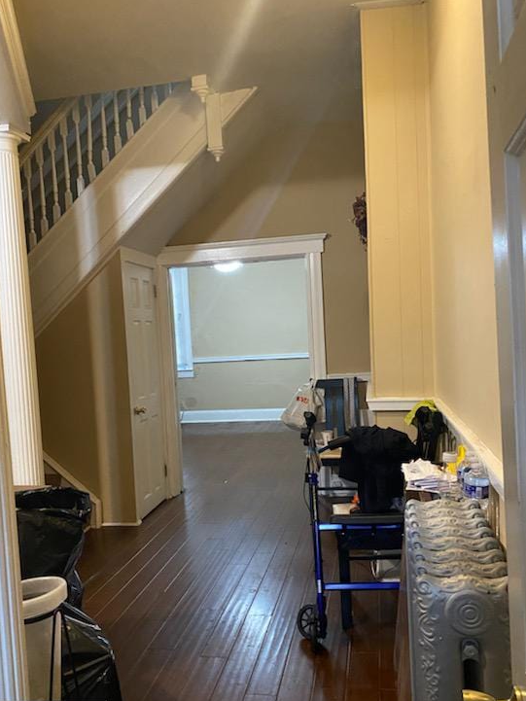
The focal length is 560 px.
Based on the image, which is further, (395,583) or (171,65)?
(171,65)

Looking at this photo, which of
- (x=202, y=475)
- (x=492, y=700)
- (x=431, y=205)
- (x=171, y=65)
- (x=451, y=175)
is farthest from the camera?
(x=202, y=475)

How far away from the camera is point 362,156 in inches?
190

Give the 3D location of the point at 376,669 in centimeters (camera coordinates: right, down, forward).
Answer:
(48, 136, 237)

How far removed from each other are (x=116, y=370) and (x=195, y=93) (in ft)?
6.90

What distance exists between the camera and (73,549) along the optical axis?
1.94 meters

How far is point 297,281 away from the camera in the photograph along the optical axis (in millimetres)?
9468

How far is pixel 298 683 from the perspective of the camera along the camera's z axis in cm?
230

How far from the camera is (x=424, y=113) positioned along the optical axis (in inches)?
119

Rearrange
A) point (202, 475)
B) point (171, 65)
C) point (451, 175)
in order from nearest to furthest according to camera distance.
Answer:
1. point (451, 175)
2. point (171, 65)
3. point (202, 475)

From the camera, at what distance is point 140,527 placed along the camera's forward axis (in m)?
4.35

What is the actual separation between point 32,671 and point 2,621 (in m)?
0.37

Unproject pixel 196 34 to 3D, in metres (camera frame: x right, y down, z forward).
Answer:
(-0.37, -1.78, 3.18)

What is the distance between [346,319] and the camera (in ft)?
16.1

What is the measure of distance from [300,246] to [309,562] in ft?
8.75

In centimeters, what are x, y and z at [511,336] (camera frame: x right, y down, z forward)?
(34, -2, 77)

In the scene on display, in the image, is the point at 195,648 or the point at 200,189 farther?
the point at 200,189

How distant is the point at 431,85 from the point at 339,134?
2.05 meters

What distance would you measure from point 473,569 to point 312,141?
4.26 meters

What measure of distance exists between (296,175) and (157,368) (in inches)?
82.8

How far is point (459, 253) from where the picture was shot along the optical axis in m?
2.18

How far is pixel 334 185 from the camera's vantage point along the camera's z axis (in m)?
4.87

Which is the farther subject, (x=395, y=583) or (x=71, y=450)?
(x=71, y=450)
